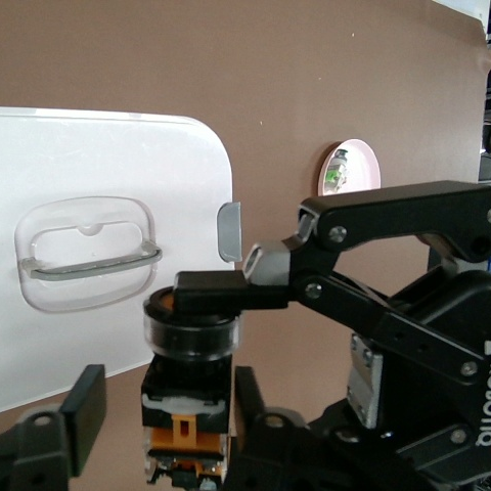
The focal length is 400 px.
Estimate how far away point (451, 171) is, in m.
1.020
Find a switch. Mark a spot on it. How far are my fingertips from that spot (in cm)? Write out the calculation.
Where the fingertips would meet: pixel (168, 399), depth ≈ 16.4 cm
Switch: pixel (187, 383), depth ≈ 12.5 cm
Forward = object depth - fingertip depth = 12.5 - 16.4 = -3.9 cm
Right of the fingertips ≈ 0.9 cm
Down from the fingertips ≈ -2.0 cm
Straight-line distance = sqrt(forward^2 + right^2 + down^2) = sqrt((-3.9)^2 + 0.9^2 + (-2.0)^2) = 4.5 cm
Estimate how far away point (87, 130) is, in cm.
32.8
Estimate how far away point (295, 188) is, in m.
0.696
